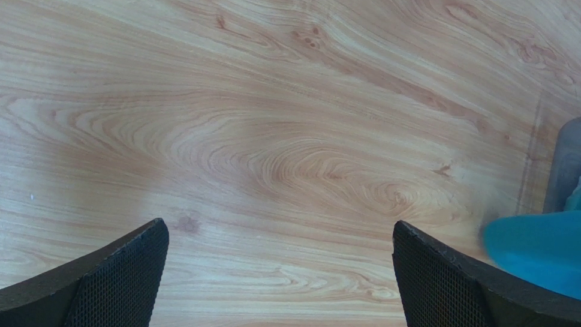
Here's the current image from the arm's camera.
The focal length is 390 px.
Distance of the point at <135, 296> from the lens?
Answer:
0.112 meters
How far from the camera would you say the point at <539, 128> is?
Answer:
0.481 meters
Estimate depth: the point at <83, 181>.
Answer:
0.232 meters
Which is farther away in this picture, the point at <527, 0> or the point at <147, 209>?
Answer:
the point at <527, 0>
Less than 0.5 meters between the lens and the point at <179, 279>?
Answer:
yes
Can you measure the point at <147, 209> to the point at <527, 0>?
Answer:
0.464 meters
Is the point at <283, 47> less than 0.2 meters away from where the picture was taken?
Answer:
no
